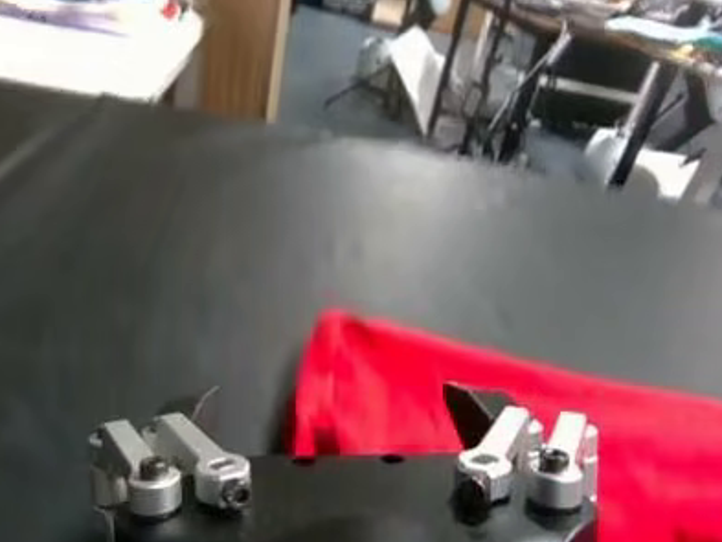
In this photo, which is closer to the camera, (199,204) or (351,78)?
(199,204)

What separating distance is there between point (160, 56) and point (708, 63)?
4.811 ft

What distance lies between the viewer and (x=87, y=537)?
0.20 metres

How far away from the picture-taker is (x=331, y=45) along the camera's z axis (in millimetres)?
4585

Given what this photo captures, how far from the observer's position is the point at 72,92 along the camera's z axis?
21.52 inches

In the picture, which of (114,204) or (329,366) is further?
(114,204)

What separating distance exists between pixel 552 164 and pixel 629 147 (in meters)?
0.85

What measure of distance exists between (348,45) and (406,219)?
4.56 metres

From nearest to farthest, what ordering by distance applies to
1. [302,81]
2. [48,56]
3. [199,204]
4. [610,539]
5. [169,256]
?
[610,539] → [169,256] → [199,204] → [48,56] → [302,81]

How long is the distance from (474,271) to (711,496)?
7.93 inches

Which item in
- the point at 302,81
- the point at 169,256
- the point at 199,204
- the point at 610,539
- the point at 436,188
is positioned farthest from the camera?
the point at 302,81

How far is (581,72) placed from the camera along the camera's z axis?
3831mm

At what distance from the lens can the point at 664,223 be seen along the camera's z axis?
583mm

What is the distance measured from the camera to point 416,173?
556 mm

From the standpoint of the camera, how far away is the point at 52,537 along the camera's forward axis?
19.9 cm

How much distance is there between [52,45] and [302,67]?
11.063 ft

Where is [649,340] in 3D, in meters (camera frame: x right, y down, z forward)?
(0.184, 0.045, 0.404)

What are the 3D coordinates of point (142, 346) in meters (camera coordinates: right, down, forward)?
(-0.107, 0.037, 0.288)

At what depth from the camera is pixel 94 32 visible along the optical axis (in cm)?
74.7

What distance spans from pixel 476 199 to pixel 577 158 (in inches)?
121.24

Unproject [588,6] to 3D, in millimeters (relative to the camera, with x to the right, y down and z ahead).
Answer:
(999, -1166, 2710)

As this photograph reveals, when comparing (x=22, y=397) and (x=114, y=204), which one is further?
(x=114, y=204)

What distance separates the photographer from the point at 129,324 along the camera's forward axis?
0.30 metres
